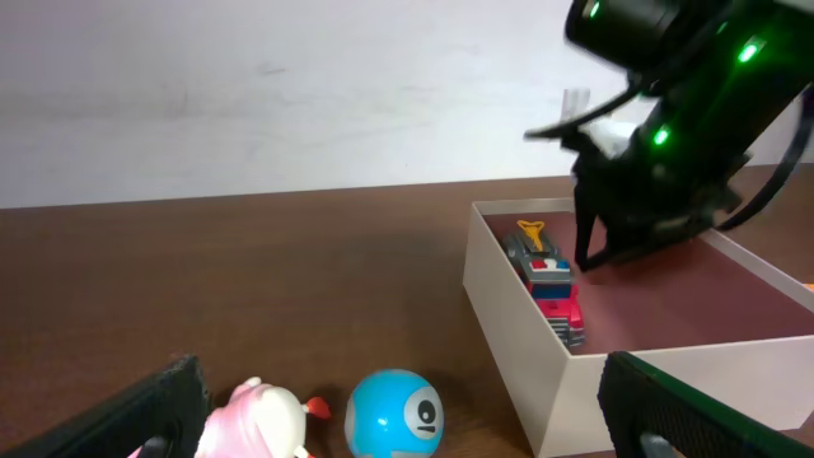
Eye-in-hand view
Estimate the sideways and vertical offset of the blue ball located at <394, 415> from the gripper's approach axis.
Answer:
left 0.7 centimetres and down 11.8 centimetres
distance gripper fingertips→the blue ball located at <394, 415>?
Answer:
14.6 centimetres
